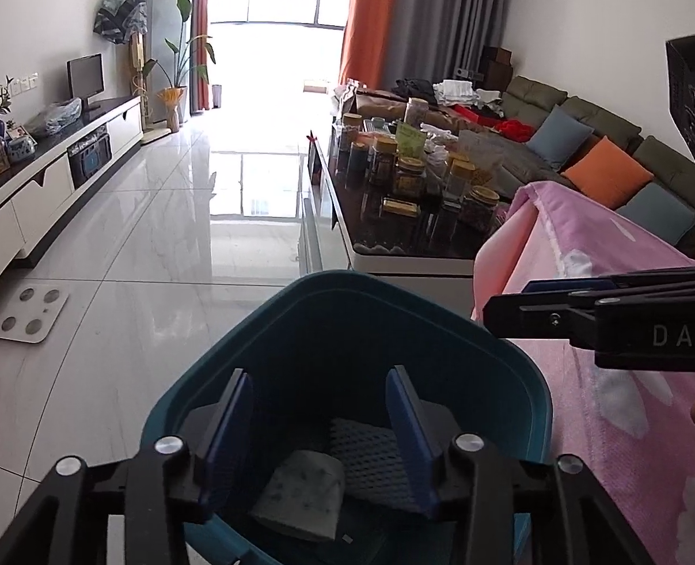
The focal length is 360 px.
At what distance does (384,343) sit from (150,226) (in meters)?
1.513

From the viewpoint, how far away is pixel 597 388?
0.422ft

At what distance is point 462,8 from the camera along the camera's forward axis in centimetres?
252.0

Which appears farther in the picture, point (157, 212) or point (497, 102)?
point (497, 102)

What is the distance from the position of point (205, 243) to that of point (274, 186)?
0.640 m

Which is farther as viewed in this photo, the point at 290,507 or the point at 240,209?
the point at 240,209

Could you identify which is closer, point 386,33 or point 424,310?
point 424,310

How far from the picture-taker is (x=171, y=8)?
1895mm

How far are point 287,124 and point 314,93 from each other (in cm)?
107.8

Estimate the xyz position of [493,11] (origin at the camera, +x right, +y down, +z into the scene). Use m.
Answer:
(1.532, -2.687, 2.534)

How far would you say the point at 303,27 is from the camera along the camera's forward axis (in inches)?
126.02

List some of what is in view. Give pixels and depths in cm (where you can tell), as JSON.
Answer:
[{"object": "pink flowered cloth", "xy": [619, 375]}, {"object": "sofa", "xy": [667, 168]}, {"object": "floor scale", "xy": [29, 314], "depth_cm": 86.4}, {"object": "white TV cabinet", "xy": [26, 202], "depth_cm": 96.2}, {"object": "squashed paper cup", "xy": [299, 494], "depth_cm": 22.2}, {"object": "teal bin", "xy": [255, 341]}]

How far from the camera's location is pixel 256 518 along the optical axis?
205mm

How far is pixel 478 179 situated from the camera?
3.213 ft

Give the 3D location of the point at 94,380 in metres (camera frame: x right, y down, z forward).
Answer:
(-0.701, 0.276, 0.775)

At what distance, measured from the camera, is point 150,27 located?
188.6cm

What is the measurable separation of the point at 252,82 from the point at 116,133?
7.251 ft

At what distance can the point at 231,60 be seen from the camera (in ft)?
10.876
